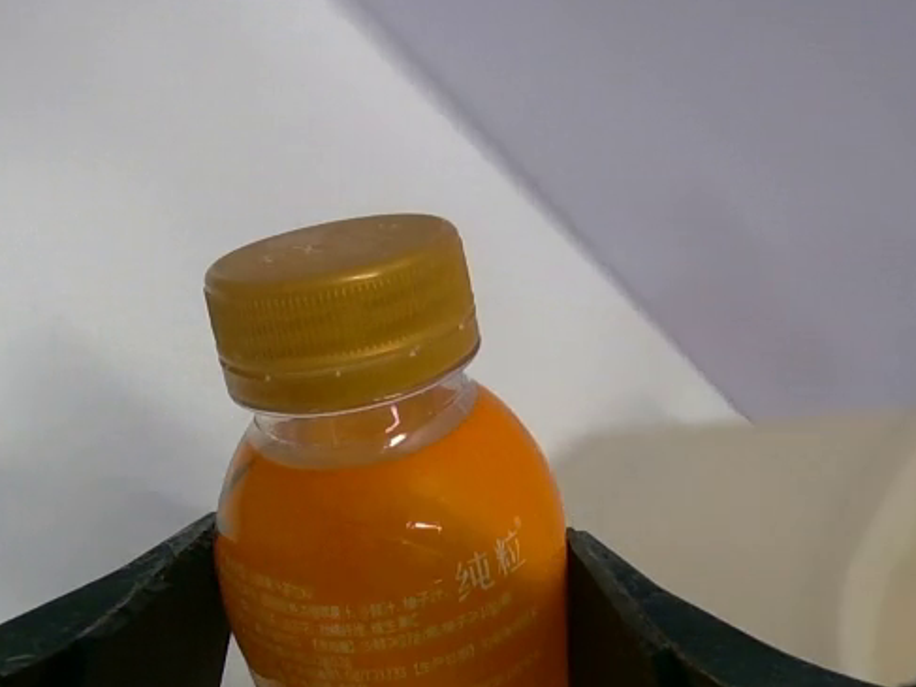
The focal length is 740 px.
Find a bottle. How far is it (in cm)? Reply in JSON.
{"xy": [394, 548], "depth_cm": 10.4}
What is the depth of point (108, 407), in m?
0.39
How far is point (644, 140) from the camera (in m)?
0.46
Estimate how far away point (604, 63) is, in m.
0.42
